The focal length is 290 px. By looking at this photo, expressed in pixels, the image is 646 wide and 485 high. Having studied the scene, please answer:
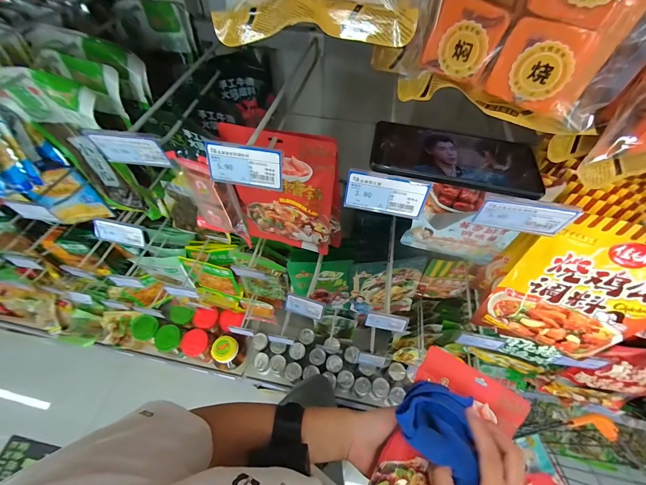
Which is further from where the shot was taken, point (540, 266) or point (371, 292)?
point (371, 292)

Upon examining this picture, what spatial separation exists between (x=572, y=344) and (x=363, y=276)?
40.9 centimetres

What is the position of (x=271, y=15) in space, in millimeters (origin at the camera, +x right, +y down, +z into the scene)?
(-32, -142, 180)

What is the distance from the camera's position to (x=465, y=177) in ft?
0.911

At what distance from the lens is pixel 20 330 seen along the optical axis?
4.835 ft

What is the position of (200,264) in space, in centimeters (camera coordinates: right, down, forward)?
(-33.5, 6.0, 78.4)

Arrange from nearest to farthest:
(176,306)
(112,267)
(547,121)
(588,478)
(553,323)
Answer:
(547,121) → (553,323) → (588,478) → (112,267) → (176,306)

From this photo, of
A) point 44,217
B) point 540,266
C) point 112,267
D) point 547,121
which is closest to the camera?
point 547,121

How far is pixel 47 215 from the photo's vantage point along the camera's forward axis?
1.752 ft

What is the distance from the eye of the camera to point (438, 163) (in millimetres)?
284

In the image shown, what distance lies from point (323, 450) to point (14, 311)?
174.3 cm

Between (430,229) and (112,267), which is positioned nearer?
(430,229)

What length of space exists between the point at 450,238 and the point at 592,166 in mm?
212

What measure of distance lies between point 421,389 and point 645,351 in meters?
0.623

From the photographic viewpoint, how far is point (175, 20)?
519 millimetres

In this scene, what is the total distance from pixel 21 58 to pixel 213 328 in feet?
3.356

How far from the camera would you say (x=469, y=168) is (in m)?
0.283

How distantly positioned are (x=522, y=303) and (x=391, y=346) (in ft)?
2.278

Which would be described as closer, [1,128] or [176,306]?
[1,128]

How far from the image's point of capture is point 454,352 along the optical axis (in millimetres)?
1028

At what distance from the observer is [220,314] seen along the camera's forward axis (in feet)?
4.114

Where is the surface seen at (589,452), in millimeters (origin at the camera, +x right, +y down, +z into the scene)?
(987, 778, 1065)

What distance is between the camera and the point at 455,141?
308mm
